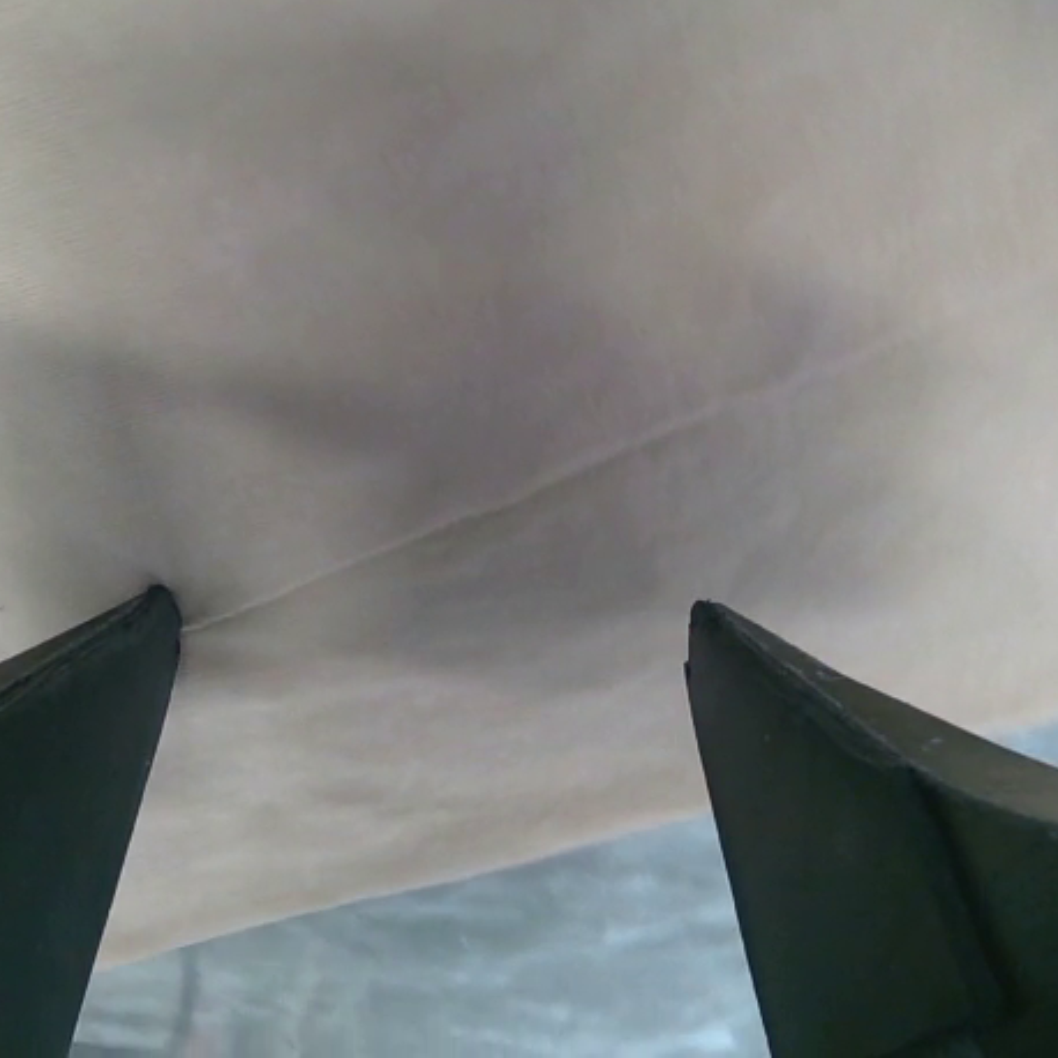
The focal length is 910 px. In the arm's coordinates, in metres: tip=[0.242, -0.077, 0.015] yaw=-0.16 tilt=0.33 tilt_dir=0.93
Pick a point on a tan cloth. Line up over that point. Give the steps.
Tan cloth: at (449, 308)
Spot straight below the gripper: (421, 580)
Gap right in the image ~ 0.005 m
Gap up in the image ~ 0.049 m
Image right, in the arm's axes = (cos(yaw), sin(yaw)) = (cos(-0.16), sin(-0.16)) = (0.987, -0.159)
Image up, in the arm's axes = (-sin(yaw), cos(yaw)) = (0.159, 0.987)
Move = gap right * image right + gap up * image up = 0.005 * (0.987, -0.159) + 0.049 * (0.159, 0.987) = (0.013, 0.048) m
Target = tip + move = (0.242, -0.077) + (0.013, 0.048) = (0.255, -0.029) m
Length of the move = sqrt(0.013**2 + 0.048**2) = 0.050 m
Lined up before moving (within 0.02 m)? 0.050 >= 0.02, so no
